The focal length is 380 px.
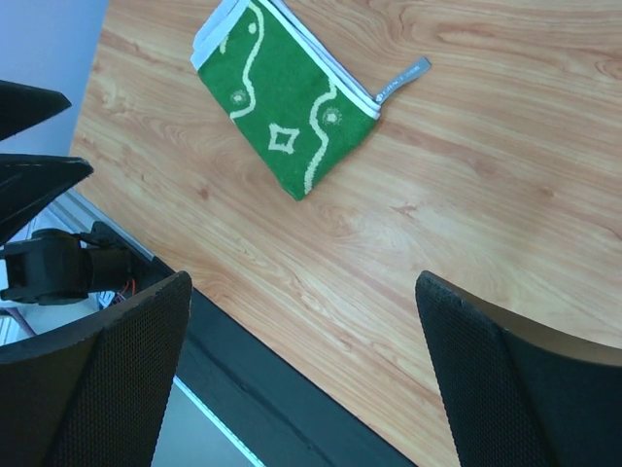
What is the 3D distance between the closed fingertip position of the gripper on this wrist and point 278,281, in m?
0.275

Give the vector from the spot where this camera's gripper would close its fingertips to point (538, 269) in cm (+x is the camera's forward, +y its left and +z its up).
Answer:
(14.1, -18.2, -0.9)

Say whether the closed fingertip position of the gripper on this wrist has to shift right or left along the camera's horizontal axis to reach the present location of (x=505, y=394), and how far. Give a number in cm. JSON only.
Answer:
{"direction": "right", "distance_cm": 4.7}

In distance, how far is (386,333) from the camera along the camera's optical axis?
35.5 cm

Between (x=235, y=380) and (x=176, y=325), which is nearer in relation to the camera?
(x=176, y=325)

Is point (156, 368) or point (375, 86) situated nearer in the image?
point (156, 368)

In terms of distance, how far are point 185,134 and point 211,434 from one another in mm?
386

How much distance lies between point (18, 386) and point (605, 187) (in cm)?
34.1

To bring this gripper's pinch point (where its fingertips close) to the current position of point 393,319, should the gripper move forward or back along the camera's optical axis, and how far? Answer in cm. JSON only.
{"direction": "forward", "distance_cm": 20.2}

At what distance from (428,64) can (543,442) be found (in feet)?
1.083

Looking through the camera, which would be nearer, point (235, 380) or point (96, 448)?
point (96, 448)

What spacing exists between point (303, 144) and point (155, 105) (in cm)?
27.9

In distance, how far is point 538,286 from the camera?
29.0cm

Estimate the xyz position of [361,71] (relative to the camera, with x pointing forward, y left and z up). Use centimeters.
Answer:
(37.2, -5.4, 15.9)

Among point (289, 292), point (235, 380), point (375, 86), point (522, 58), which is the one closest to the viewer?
point (522, 58)

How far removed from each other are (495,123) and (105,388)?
1.067 ft

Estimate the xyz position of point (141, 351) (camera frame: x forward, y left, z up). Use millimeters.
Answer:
(106, 47, -34)

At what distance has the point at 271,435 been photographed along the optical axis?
41.7 centimetres

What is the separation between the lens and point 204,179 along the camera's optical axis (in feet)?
1.585

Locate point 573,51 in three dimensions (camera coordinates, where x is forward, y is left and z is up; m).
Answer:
(0.281, -0.202, 0.136)

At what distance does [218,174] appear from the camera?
47.1 centimetres

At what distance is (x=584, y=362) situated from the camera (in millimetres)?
63

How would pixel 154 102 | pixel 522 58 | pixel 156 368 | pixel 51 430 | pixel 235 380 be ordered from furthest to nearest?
pixel 154 102, pixel 235 380, pixel 522 58, pixel 156 368, pixel 51 430

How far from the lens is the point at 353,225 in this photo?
0.374 meters

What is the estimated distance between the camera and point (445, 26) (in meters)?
0.330

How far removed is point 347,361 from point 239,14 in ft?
1.319

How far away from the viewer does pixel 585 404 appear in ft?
0.200
